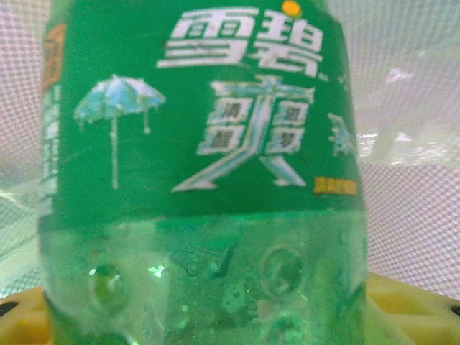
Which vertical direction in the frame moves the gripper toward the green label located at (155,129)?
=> Up.
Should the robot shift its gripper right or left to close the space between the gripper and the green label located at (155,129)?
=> Left.
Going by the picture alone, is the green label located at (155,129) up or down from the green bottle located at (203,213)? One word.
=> Up.
